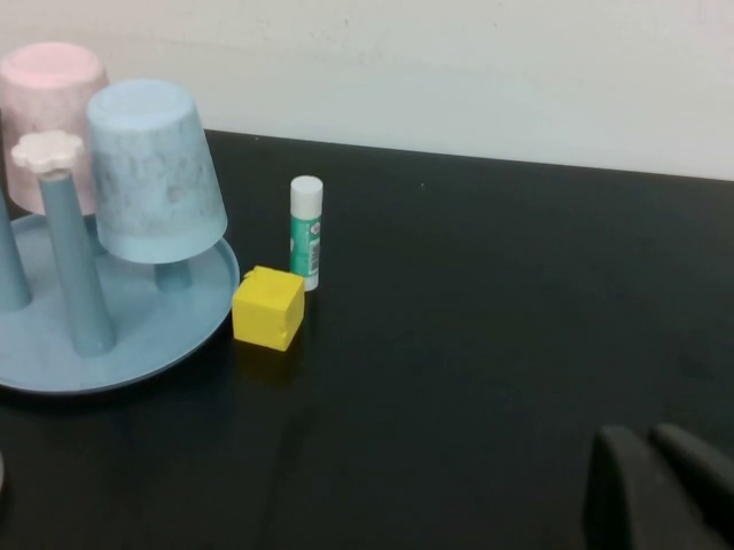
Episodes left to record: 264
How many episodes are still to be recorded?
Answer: 264 episodes
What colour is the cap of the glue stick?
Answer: The cap of the glue stick is white.
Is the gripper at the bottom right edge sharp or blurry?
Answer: Dark and blurry
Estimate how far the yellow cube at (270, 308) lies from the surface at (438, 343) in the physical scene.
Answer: 9.5 cm
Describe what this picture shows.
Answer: A dark tabletop against a pale wall holds a yellow cube, a glue stick and a round blue rack with upside-down cups, with part of a dark gripper at the bottom right.
